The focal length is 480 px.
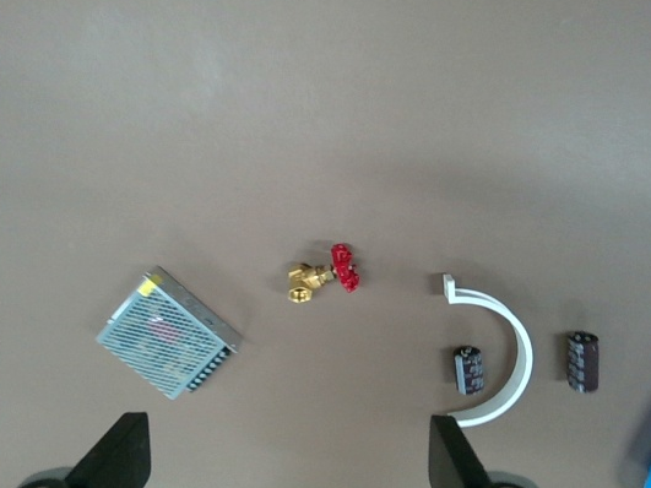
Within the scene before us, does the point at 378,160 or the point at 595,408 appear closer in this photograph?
the point at 378,160

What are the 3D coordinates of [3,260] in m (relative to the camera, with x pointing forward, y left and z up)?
(0.534, 0.369, -0.019)

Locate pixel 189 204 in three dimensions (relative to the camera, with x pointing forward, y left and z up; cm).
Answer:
(51.3, 14.7, 4.3)

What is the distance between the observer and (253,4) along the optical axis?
1.525 ft

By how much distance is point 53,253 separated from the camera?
1.742ft

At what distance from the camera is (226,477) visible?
0.596 metres

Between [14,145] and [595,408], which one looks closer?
[14,145]

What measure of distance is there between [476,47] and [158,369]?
477 millimetres

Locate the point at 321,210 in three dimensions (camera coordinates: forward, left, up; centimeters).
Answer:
(51.1, 0.4, 3.6)

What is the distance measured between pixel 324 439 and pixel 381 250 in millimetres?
250

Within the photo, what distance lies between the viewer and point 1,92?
491 mm

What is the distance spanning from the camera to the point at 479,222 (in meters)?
0.509

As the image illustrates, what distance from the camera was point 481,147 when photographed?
491mm

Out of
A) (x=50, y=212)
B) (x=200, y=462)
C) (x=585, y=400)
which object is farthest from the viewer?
(x=200, y=462)

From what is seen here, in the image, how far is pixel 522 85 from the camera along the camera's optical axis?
0.476m

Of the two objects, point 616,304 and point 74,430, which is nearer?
point 616,304

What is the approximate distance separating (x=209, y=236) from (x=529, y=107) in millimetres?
358

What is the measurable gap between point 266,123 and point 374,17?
0.477 ft

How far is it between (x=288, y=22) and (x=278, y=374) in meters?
0.382

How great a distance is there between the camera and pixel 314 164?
19.69 inches

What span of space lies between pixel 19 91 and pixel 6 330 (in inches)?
10.90

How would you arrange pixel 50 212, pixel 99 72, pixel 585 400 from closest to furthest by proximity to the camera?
pixel 99 72
pixel 50 212
pixel 585 400

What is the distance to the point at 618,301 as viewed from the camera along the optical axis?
0.527 metres
